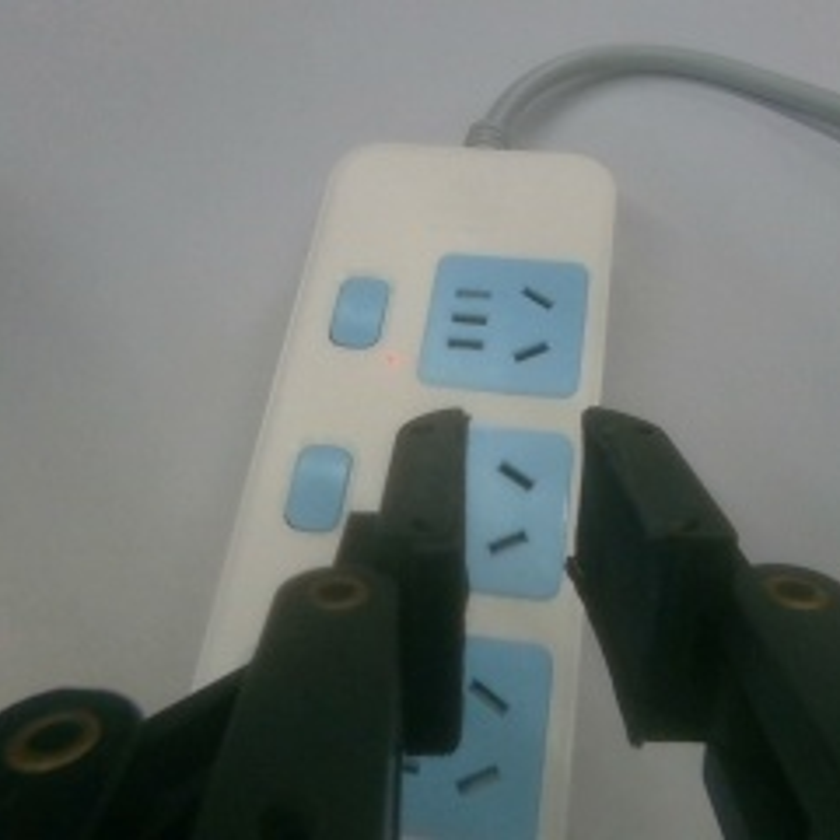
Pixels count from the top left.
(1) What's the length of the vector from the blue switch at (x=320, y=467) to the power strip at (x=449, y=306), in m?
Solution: About 0.046 meters, straight-line.
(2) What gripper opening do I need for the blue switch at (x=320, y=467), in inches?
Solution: It's about 0.5 inches across.
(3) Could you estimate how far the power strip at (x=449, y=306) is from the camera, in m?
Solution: Its depth is about 0.168 meters.
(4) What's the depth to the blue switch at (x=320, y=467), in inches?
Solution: The depth is 6.1 inches.
